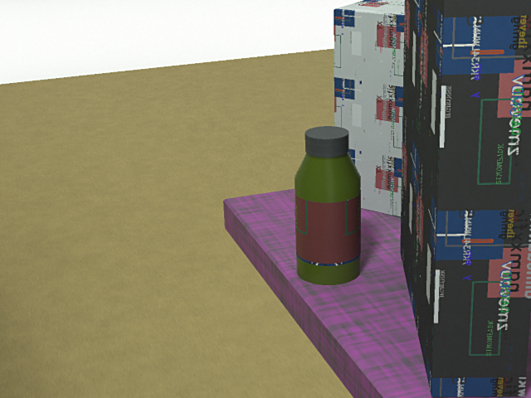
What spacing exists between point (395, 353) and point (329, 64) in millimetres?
4348

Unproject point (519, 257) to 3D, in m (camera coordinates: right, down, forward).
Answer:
(0.133, 0.031, 0.501)

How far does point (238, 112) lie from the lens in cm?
408.7

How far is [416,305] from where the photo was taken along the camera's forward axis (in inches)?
23.94

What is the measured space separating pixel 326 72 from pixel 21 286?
2473mm

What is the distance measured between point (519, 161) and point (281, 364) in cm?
172.2

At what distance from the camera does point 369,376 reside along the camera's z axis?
55.9 centimetres

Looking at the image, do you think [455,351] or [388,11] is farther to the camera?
[388,11]

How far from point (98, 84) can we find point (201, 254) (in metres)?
2.113

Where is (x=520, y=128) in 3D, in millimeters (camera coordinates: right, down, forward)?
(127, -35, 476)

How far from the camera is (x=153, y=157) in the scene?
3.555 metres

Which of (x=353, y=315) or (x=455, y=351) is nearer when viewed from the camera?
(x=455, y=351)

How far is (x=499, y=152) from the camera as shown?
1.578 feet

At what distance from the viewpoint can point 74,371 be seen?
85.09 inches

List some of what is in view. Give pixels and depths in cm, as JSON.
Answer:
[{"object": "bottle", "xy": [328, 209], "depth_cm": 65.0}]

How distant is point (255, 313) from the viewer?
7.827 feet

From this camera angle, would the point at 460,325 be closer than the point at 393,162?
Yes

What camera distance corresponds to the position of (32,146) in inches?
147.24
